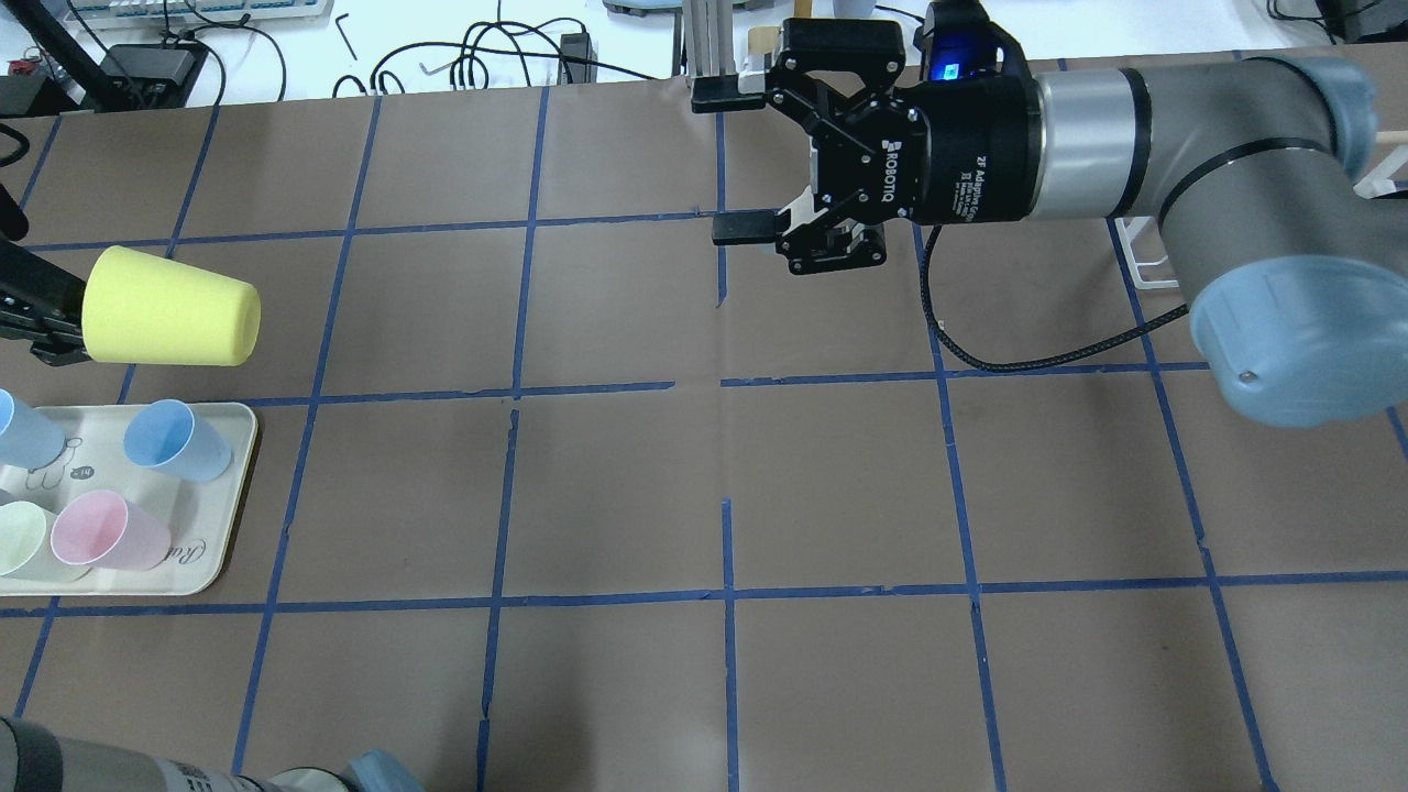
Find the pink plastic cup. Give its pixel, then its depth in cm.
(106, 529), 81.0 cm
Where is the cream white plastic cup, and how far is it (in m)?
(26, 552), 0.772 m
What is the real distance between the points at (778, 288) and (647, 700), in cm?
48.8
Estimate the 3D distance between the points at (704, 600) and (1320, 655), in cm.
59.6
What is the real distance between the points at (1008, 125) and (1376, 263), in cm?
15.8
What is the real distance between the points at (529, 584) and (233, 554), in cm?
32.8
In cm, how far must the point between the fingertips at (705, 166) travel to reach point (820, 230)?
7.5
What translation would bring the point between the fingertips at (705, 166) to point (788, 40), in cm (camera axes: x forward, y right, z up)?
-6.8, 3.9, 3.9
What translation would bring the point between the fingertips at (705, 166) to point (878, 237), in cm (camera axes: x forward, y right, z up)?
2.8, 10.3, -3.4
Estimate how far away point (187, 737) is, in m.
0.758
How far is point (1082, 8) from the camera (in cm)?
120.8
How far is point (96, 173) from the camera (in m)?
1.084
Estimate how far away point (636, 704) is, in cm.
74.6
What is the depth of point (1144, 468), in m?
0.816
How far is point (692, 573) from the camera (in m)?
0.797
